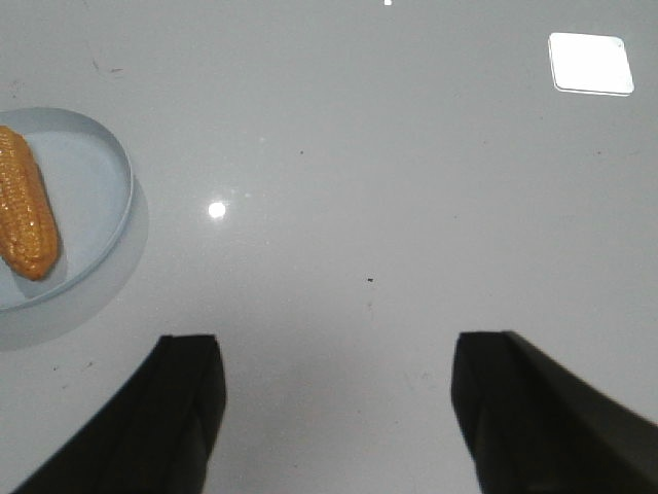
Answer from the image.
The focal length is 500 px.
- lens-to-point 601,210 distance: 42.0 centimeters
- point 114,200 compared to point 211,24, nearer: Point 114,200
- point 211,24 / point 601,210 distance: 40.5 centimeters
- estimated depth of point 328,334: 36.6 centimeters
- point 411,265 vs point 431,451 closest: Point 431,451
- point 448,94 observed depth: 47.8 centimeters
